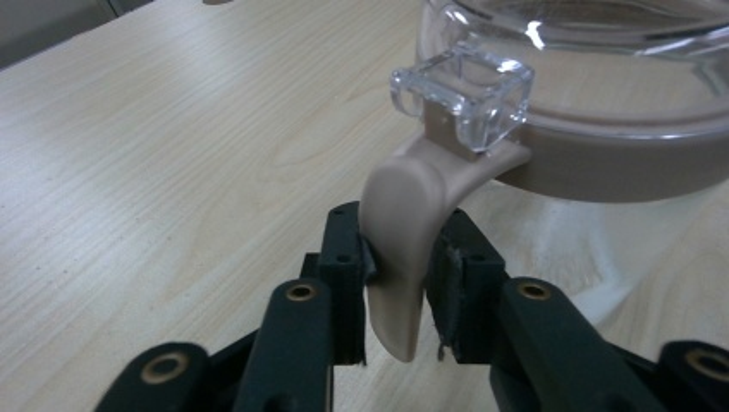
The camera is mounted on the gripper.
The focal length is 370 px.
- Which is at less depth: the spot at x=330, y=42 or the spot at x=147, y=236?
- The spot at x=147, y=236
- Which has the larger distance to the camera, the spot at x=306, y=184 or the spot at x=454, y=308?
- The spot at x=306, y=184
- From where this photo was taken, how far away is the spot at x=129, y=229? Measure in centimeters. No need to be exact.
- 19 cm
